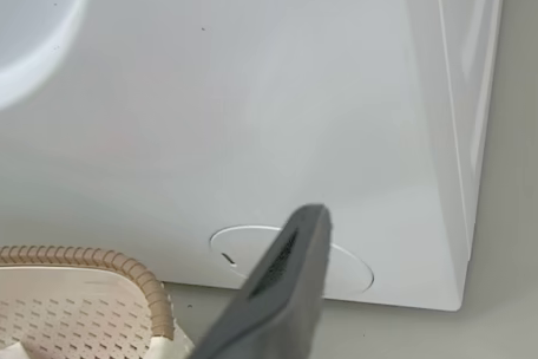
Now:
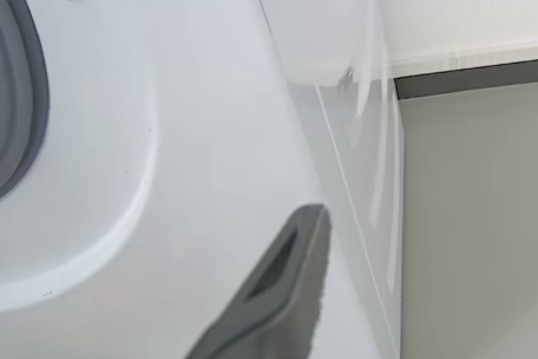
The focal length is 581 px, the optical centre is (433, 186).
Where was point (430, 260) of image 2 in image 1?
[522, 128]
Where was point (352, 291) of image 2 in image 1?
[427, 166]
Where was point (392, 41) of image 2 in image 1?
out of view
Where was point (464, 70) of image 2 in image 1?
out of view
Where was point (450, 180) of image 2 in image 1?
out of view
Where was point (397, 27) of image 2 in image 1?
out of view
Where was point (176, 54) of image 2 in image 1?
out of view
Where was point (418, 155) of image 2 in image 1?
out of view
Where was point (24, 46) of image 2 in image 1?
out of view
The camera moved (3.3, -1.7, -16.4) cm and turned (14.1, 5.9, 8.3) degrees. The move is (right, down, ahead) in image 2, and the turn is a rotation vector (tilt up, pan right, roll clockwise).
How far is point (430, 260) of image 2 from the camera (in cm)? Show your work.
In image 1: (522, 128)
Lens distortion: small
With the camera's turn undone = (522, 128) rotated by (-14.1, -5.9, -8.3) degrees = (463, 263)
Parallax in x = 463 - 430 = 33 px
Pixels from centre = 463 - 433 = 30 px
Depth = (focal length * move right - pixels from centre * move ahead) / parallax = (581 * 3.3 - 30 * (-16.4)) / 33 = (1917.3 - (-492)) / 33 = 2409.3 / 33 = 73.0 cm
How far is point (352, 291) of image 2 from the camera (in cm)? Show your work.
In image 1: (427, 166)
Lens distortion: small
With the camera's turn undone = (427, 166) rotated by (-14.1, -5.9, -8.3) degrees = (374, 316)
Parallax in y = 316 - 291 = 25 px
Pixels from centre = 316 - 186 = 130 px
Depth = (focal length * move down - pixels from centre * move ahead) / parallax = (581 * (-1.7) - 130 * (-16.4)) / 25 = (-987.7 - (-2132)) / 25 = 1144.3 / 25 = 45.8 cm
